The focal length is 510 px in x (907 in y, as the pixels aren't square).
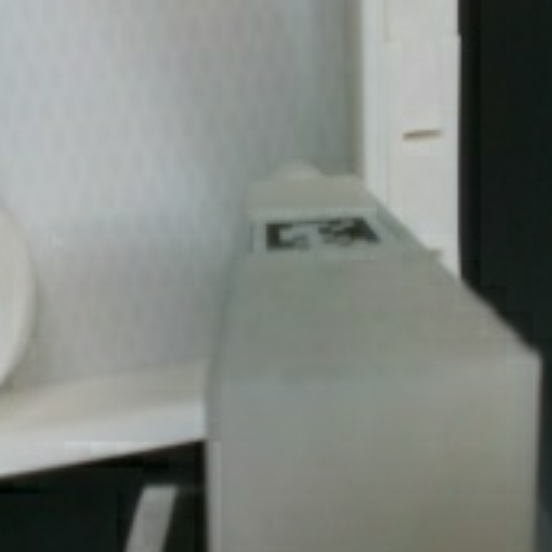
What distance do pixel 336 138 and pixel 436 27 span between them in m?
0.04

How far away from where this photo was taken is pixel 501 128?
0.17 m

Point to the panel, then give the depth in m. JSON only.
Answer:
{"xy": [131, 125], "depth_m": 0.168}

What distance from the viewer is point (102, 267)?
17.3cm

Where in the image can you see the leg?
(375, 433)

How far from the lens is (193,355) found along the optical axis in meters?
0.18

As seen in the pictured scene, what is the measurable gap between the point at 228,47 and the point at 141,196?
4.0 cm

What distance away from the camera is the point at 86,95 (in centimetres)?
16.7

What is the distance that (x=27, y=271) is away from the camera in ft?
0.55

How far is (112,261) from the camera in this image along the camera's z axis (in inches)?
6.81

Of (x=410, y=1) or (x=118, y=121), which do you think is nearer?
(x=410, y=1)

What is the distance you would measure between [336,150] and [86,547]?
11.6 centimetres

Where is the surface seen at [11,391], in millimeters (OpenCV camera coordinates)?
(-87, 21, 175)

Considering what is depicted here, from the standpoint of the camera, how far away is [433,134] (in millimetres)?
145

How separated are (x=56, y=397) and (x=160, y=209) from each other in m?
0.05

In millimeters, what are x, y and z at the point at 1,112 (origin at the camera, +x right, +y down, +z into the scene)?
(-86, -29, 167)

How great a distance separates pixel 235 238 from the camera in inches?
6.81

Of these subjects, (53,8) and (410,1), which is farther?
(53,8)
